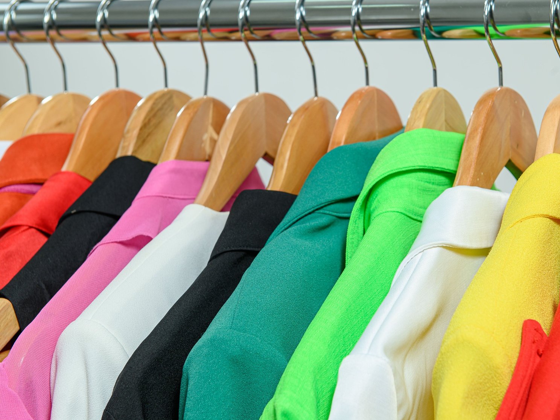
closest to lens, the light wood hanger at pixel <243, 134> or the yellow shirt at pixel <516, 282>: the yellow shirt
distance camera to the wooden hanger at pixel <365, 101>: 37.4 inches
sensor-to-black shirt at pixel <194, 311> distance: 30.5 inches
